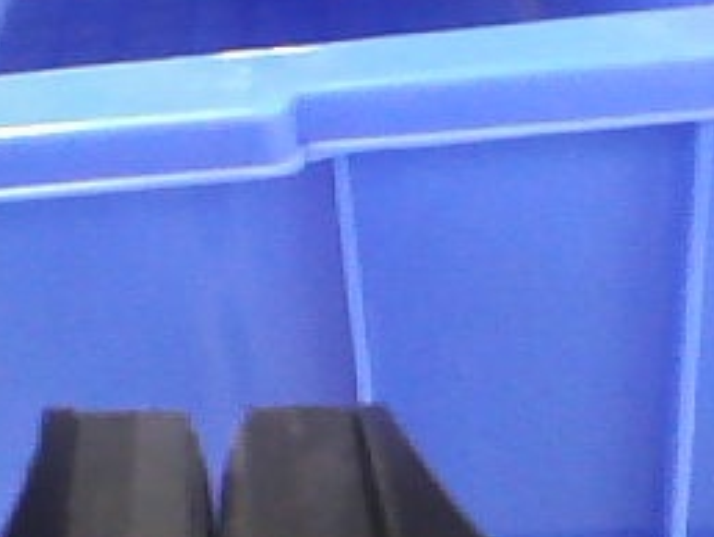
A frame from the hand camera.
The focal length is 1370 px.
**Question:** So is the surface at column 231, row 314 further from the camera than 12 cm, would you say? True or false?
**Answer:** True

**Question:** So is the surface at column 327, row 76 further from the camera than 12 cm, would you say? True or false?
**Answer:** True

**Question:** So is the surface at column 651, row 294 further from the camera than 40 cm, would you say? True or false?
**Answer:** False

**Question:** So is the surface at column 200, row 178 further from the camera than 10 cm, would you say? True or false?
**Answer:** True

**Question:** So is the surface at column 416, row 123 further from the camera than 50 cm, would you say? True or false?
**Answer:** False

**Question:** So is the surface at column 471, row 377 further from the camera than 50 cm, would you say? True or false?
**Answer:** False

